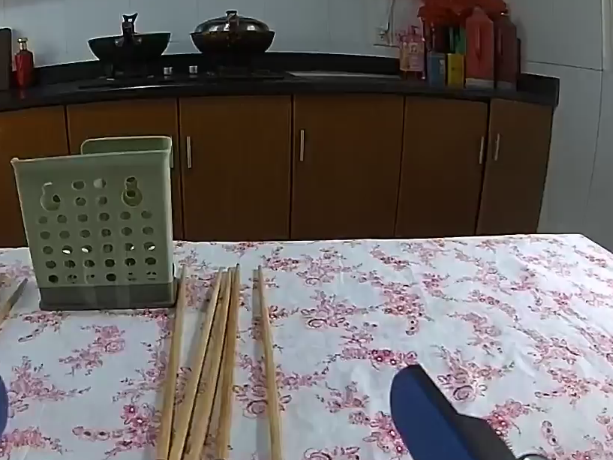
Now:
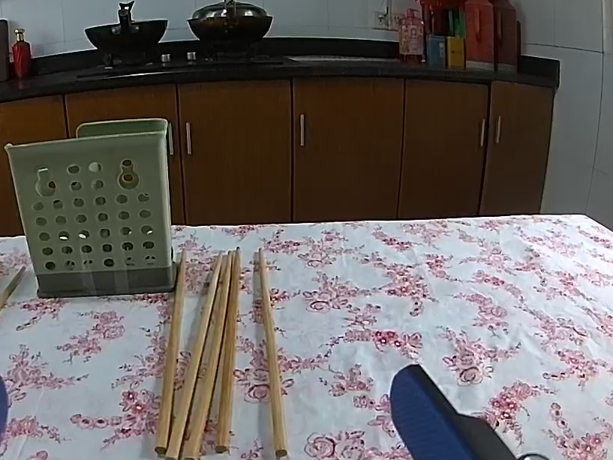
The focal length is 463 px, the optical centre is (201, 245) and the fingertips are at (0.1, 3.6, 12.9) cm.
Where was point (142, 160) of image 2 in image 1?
[146, 178]
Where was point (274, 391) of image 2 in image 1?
[272, 407]
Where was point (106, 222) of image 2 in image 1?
[109, 237]
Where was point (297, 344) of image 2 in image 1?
[295, 361]
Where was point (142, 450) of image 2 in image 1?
out of view
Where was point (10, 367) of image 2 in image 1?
[13, 378]
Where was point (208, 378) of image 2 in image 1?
[208, 393]
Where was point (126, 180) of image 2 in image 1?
[130, 196]
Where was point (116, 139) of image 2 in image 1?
[121, 156]
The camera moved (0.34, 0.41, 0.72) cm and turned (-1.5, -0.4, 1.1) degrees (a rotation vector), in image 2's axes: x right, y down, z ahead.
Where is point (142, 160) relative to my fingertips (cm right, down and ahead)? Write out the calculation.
In image 1: (146, 178)
Lens distortion: small
Without the rotation = (146, 178) rotated by (1.5, 0.4, -1.1) degrees = (148, 167)
Parallax in y = 167 - 160 = 7 px, too small to triangulate
Estimated depth ≈ 35.6 cm
Right of the camera = (x - centre x) × depth / focal length = (142 - 201) × 35.6 / 463 = -4.5 cm
Down from the camera = (y - centre y) × depth / focal length = (160 - 245) × 35.6 / 463 = -6.5 cm
Offset = (right, down, depth) - fingertips = (-4.5, -6.5, 35.6) - (0.1, 3.6, 12.9) = (-4.6, -10.1, 22.7) cm
Would closing now pinch that exact spot? no
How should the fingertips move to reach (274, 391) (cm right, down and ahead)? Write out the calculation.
In image 1: (272, 407)
Lens distortion: small
Without the rotation = (272, 407) rotated by (1.5, 0.4, -1.1) degrees = (278, 392)
Parallax in x = 278 - 274 = 4 px, too small to triangulate
Estimated depth ≈ 27.6 cm
Right of the camera ≈ 4.6 cm
Down from the camera ≈ 9.2 cm
Offset = (right, down, depth) - fingertips = (4.6, 9.2, 27.6) - (0.1, 3.6, 12.9) = (4.5, 5.6, 14.7) cm
Would closing now pinch that exact spot? no
